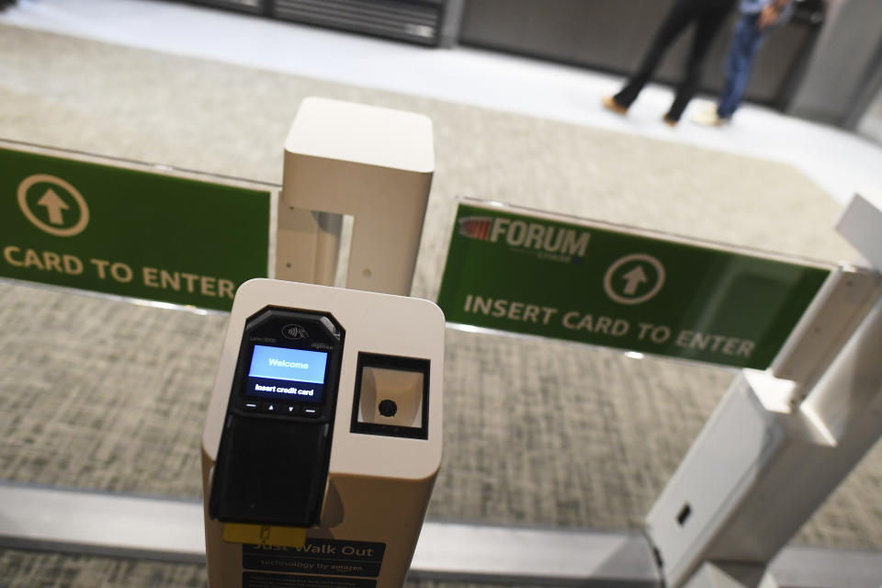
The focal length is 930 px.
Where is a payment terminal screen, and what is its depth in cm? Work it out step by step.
Position in the image: (287, 374)
Endpoints: (248, 372), (323, 376)
Span in pixels = √((323 − 248)² + (376 − 372)²) = 75 px
Actual span ≈ 5.8 cm
Distance = focal length × actual span ÷ span in pixels = 930 × 5.8 ÷ 75 = 71.9 cm
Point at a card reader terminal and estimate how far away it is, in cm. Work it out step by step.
Position in the image: (278, 420)
Endpoints: (258, 523), (299, 310)
Span in pixels = √((299 − 258)² + (523 − 310)²) = 217 px
Actual span ≈ 16.1 cm
Distance = focal length × actual span ÷ span in pixels = 930 × 16.1 ÷ 217 = 69.0 cm
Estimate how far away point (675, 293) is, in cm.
100.0
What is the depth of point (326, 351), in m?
0.724
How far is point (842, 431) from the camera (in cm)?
105.2
